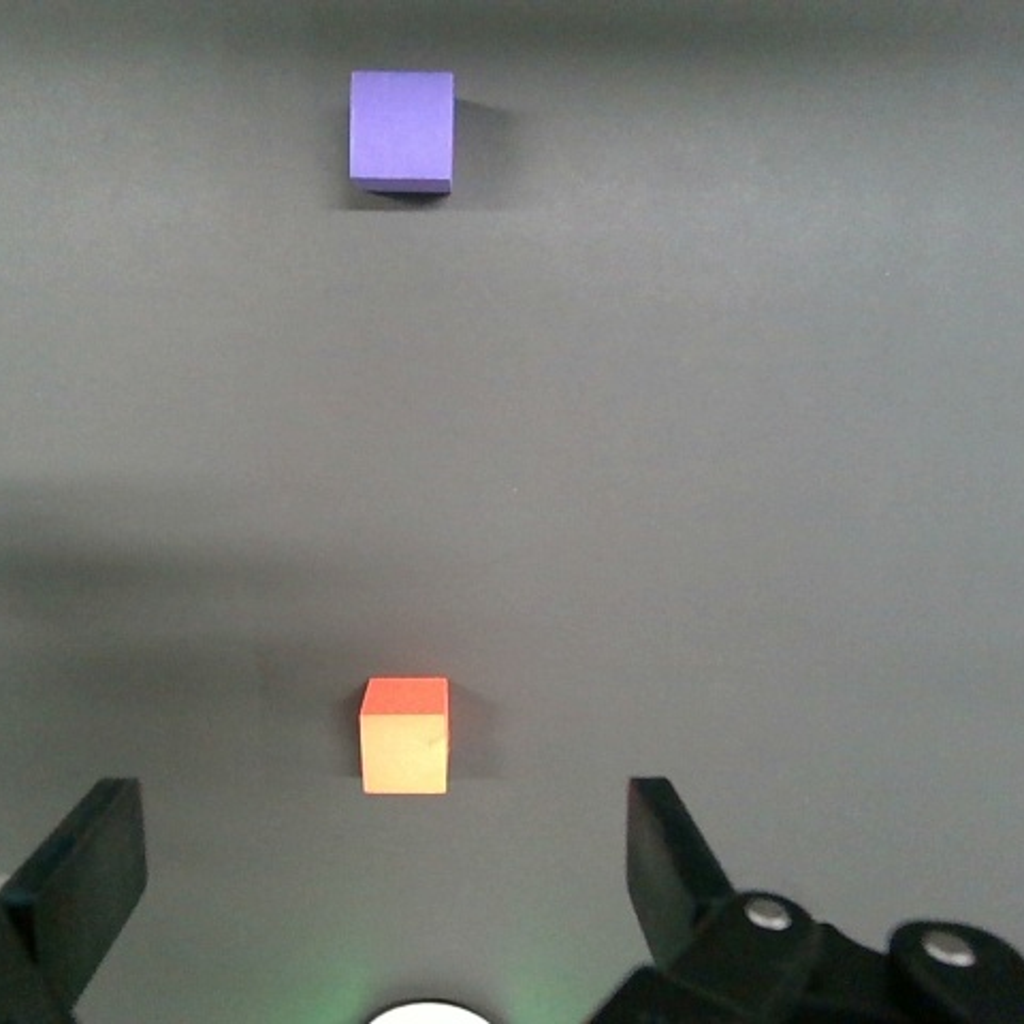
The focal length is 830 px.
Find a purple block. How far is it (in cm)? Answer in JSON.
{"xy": [404, 126], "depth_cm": 49.0}
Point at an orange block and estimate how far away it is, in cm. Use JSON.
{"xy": [408, 737], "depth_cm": 57.7}
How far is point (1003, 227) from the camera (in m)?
0.53
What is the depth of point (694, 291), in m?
0.55
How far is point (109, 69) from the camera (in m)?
0.54
